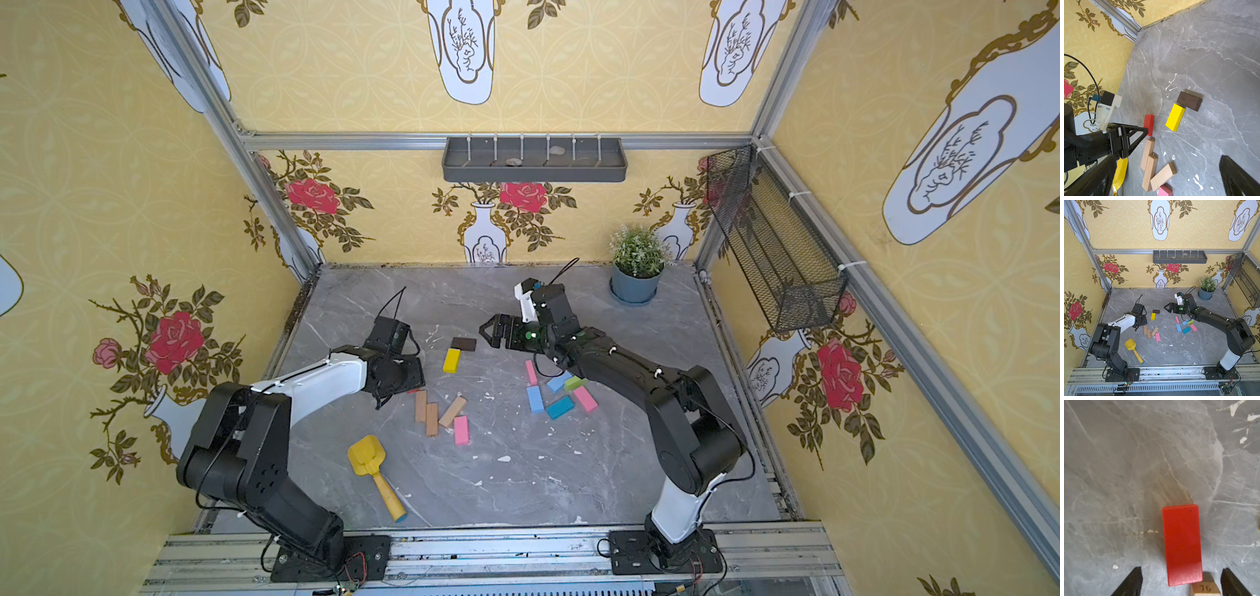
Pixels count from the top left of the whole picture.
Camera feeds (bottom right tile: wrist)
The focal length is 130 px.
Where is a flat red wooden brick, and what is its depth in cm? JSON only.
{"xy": [1181, 543], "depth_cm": 10.4}
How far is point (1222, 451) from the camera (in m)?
0.118
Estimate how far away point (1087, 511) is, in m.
0.108
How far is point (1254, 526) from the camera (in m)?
0.127
